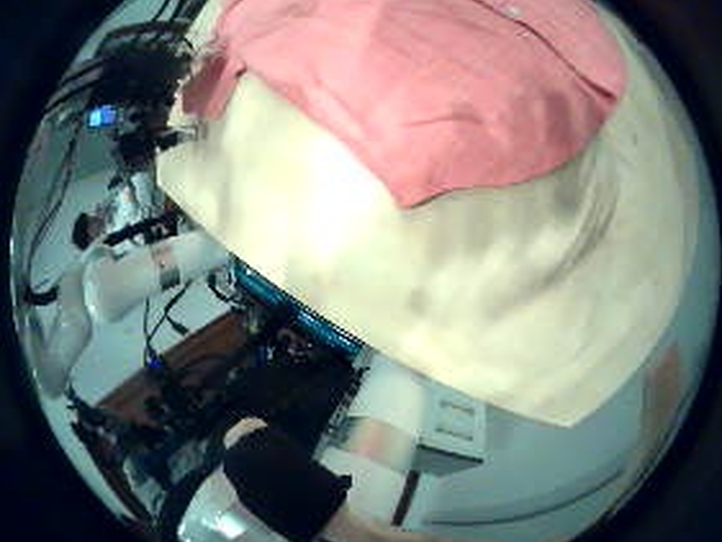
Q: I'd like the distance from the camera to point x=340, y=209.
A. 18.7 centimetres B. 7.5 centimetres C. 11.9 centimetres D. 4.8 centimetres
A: A. 18.7 centimetres
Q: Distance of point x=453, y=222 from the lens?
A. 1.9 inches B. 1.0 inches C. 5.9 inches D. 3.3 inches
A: C. 5.9 inches
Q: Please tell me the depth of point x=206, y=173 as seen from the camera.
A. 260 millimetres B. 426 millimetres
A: A. 260 millimetres
